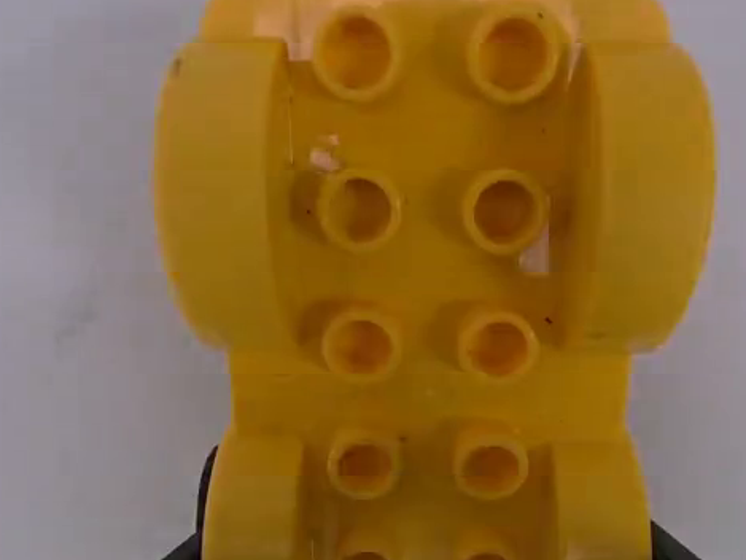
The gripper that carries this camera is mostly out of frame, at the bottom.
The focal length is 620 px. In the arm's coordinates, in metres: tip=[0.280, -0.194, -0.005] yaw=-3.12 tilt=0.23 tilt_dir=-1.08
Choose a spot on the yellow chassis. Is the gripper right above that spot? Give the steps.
Yellow chassis: pixel (428, 395)
Spot straight below the gripper: (425, 554)
Error right in the picture ≈ 0.001 m
Error up in the picture ≈ 0.028 m
Picture right, in the arm's axes = (cos(yaw), sin(yaw)) = (cos(-3.12), sin(-3.12)) = (-1.000, -0.022)
Picture up, in the arm's axes = (-sin(yaw), cos(yaw)) = (0.022, -1.000)
Move = error right × picture right + error up × picture up = 0.001 × (-1.000, -0.022) + 0.028 × (0.022, -1.000) = (0.000, -0.028) m
New position = tip + move = (0.280, -0.194) + (0.000, -0.028) = (0.280, -0.222) m
Length of the move = √(0.000² + (-0.028)²) = 0.028 m
Lined up (within 0.02 m)? 0.028 ≥ 0.02, so no
